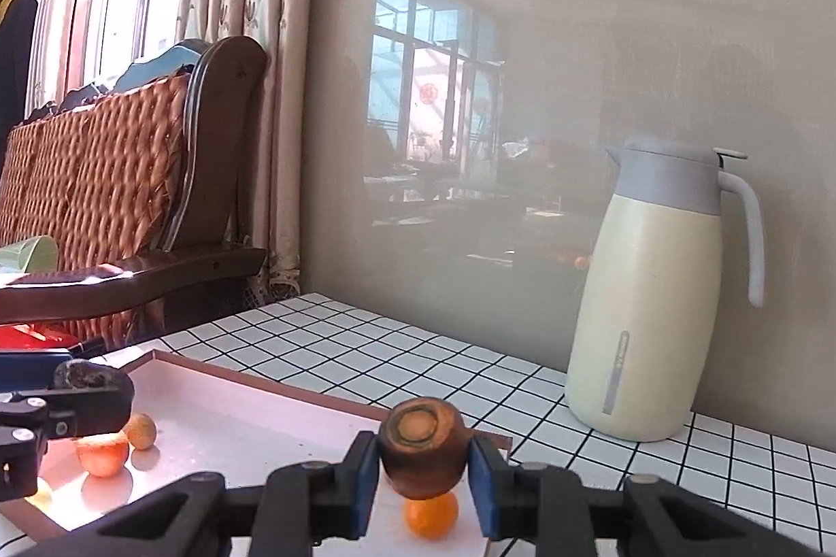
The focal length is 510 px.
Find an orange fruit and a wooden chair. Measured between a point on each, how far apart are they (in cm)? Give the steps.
Orange fruit: pixel (430, 515), depth ≈ 30.1 cm
Wooden chair: pixel (96, 189), depth ≈ 80.5 cm
Difference in the image plane ≈ 73.8 cm
Depth difference = 80.5 − 30.1 = 50.4 cm
Distance = √(difference in the image plane² + depth difference²) = √(73.8² + 50.4²) = 89.4 cm
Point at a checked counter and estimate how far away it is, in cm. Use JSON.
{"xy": [777, 475], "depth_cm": 37.9}
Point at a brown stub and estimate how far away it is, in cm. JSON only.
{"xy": [424, 445], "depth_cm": 13.7}
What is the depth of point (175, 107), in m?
0.664
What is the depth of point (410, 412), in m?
0.146
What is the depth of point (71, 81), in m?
1.486
